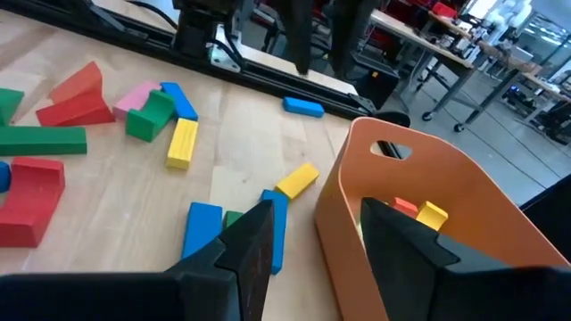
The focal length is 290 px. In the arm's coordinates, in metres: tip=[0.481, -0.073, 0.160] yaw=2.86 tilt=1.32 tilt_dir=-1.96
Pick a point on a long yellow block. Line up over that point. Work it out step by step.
Long yellow block: at (179, 156)
Where the gripper would land: below the image
Gap right in the image ~ -0.079 m
Gap up in the image ~ 0.168 m
Image right, in the arm's axes = (cos(yaw), sin(yaw)) = (cos(2.86), sin(2.86)) = (-0.961, 0.278)
Image up, in the arm's axes = (-sin(yaw), cos(yaw)) = (-0.278, -0.961)
Move = gap right * image right + gap up * image up = -0.079 * (-0.961, 0.278) + 0.168 * (-0.278, -0.961) = (0.029, -0.183) m
Target = tip + move = (0.481, -0.073) + (0.029, -0.183) = (0.510, -0.256) m
Length of the move = sqrt(0.029**2 + (-0.183)**2) = 0.185 m
Lined up before moving (within 0.02 m)? 0.185 >= 0.02, so no
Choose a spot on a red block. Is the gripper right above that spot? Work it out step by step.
Red block: at (38, 179)
Where the gripper would land: below the image
Gap right in the image ~ -0.163 m
Gap up in the image ~ 0.090 m
Image right, in the arm's axes = (cos(yaw), sin(yaw)) = (cos(2.86), sin(2.86)) = (-0.961, 0.278)
Image up, in the arm's axes = (-sin(yaw), cos(yaw)) = (-0.278, -0.961)
Move = gap right * image right + gap up * image up = -0.163 * (-0.961, 0.278) + 0.090 * (-0.278, -0.961) = (0.132, -0.132) m
Target = tip + move = (0.481, -0.073) + (0.132, -0.132) = (0.613, -0.205) m
Length of the move = sqrt(0.132**2 + (-0.132)**2) = 0.187 m
Lined up (within 0.02 m)? 0.187 >= 0.02, so no
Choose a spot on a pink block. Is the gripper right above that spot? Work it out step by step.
Pink block: at (134, 101)
Where the gripper would land: below the image
Gap right in the image ~ -0.151 m
Gap up in the image ~ 0.230 m
Image right, in the arm's axes = (cos(yaw), sin(yaw)) = (cos(2.86), sin(2.86)) = (-0.961, 0.278)
Image up, in the arm's axes = (-sin(yaw), cos(yaw)) = (-0.278, -0.961)
Move = gap right * image right + gap up * image up = -0.151 * (-0.961, 0.278) + 0.230 * (-0.278, -0.961) = (0.081, -0.263) m
Target = tip + move = (0.481, -0.073) + (0.081, -0.263) = (0.562, -0.336) m
Length of the move = sqrt(0.081**2 + (-0.263)**2) = 0.275 m
Lined up (within 0.02 m)? 0.275 >= 0.02, so no
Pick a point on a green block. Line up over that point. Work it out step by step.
Green block: at (145, 121)
Where the gripper would land: below the image
Gap right in the image ~ -0.123 m
Gap up in the image ~ 0.191 m
Image right, in the arm's axes = (cos(yaw), sin(yaw)) = (cos(2.86), sin(2.86)) = (-0.961, 0.278)
Image up, in the arm's axes = (-sin(yaw), cos(yaw)) = (-0.278, -0.961)
Move = gap right * image right + gap up * image up = -0.123 * (-0.961, 0.278) + 0.191 * (-0.278, -0.961) = (0.065, -0.218) m
Target = tip + move = (0.481, -0.073) + (0.065, -0.218) = (0.546, -0.291) m
Length of the move = sqrt(0.065**2 + (-0.218)**2) = 0.227 m
Lined up before moving (within 0.02 m)? 0.227 >= 0.02, so no
